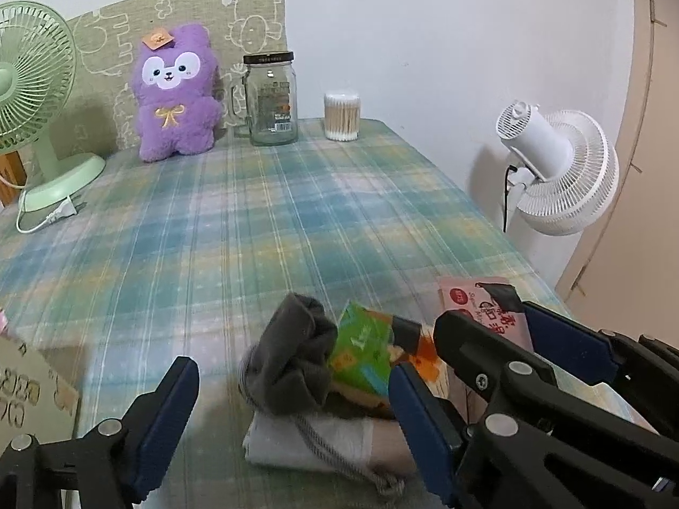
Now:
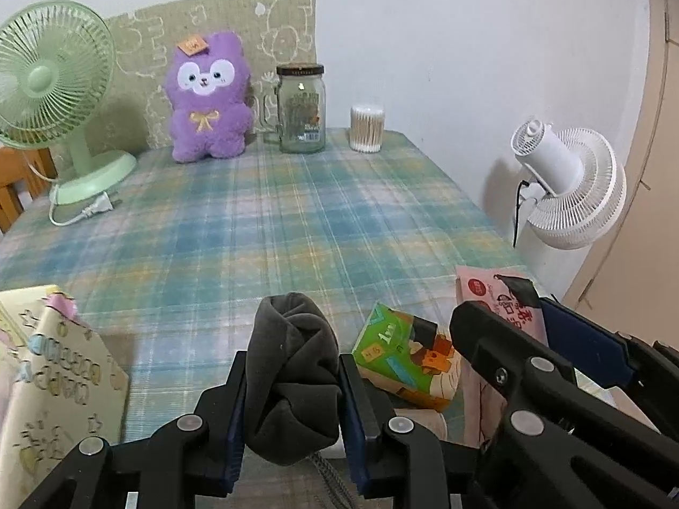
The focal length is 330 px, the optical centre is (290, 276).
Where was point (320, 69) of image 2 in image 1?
[289, 55]
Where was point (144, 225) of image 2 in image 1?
[105, 228]
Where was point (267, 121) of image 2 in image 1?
[237, 114]
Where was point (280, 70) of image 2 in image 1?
[247, 58]
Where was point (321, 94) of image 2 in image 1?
[291, 82]
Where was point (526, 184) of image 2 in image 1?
[514, 169]
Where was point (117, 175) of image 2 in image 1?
[84, 178]
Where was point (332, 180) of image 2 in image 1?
[305, 170]
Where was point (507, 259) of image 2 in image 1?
[497, 245]
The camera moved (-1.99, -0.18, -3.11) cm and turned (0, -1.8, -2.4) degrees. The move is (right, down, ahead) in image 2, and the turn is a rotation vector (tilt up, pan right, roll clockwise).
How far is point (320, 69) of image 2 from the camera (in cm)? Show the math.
In image 1: (289, 55)
Lens distortion: too large to triangulate
Depth ≈ 41.2 cm
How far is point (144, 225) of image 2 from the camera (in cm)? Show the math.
In image 1: (105, 228)
Lens distortion: too large to triangulate
Depth ≈ 36.1 cm
